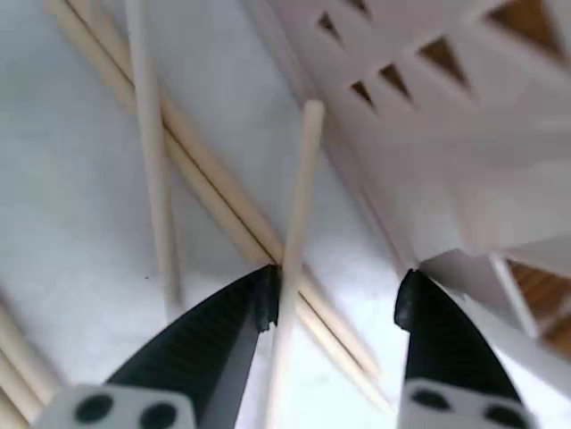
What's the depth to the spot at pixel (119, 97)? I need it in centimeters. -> 11.0 cm.
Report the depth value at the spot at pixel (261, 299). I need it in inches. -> 4.4 in.
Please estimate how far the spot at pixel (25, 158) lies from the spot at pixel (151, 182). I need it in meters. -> 0.033 m.
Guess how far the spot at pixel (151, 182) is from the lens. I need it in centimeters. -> 11.4 cm.
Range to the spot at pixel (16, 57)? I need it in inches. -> 4.1 in.
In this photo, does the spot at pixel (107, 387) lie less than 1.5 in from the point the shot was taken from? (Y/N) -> N.
